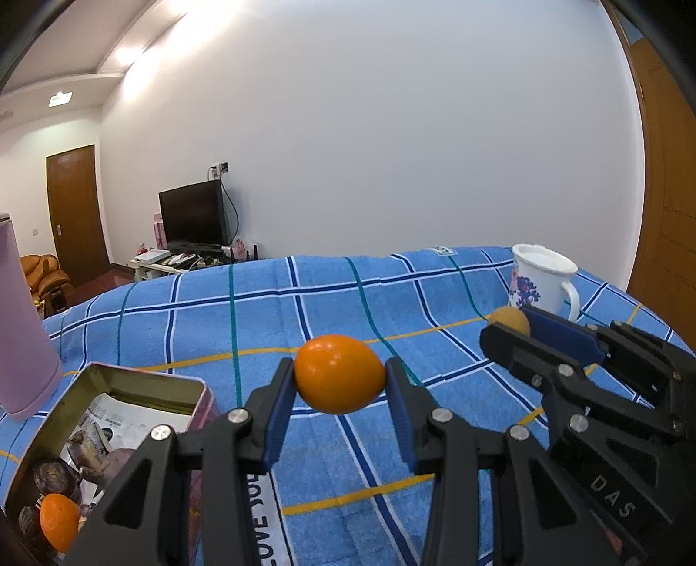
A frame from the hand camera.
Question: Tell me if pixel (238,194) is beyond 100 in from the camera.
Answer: Nope

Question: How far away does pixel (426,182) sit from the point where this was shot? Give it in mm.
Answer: ~1092 mm

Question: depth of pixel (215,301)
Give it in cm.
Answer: ~28.8 cm

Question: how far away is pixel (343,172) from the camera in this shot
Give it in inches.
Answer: ~48.3 in

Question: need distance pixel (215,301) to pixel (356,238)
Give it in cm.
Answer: ~112.9 cm

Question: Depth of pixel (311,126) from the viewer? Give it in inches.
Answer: ~46.4 in

